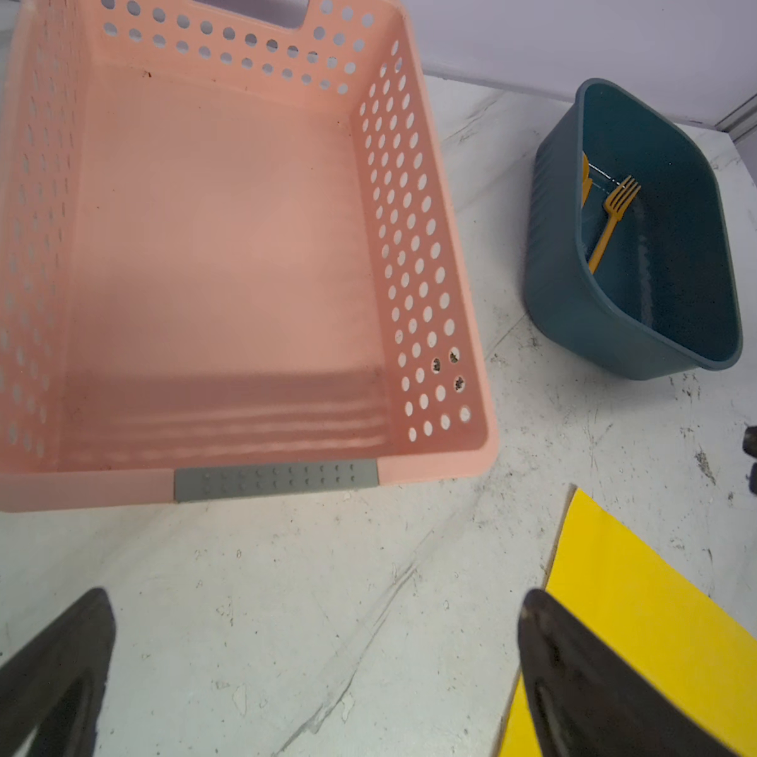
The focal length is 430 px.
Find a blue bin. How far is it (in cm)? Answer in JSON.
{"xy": [670, 306], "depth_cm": 40.4}
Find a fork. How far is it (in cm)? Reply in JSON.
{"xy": [619, 198], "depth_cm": 43.3}
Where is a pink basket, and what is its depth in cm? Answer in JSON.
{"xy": [224, 337], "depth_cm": 25.7}
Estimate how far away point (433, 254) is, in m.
0.247
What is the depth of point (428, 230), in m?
0.251
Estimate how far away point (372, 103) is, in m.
0.314
